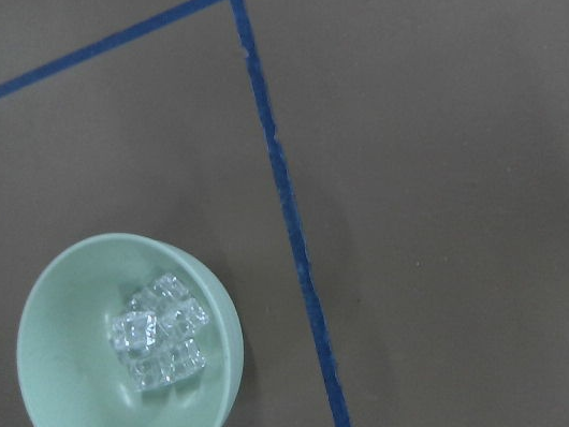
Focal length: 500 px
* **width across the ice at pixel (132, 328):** 3.0 centimeters
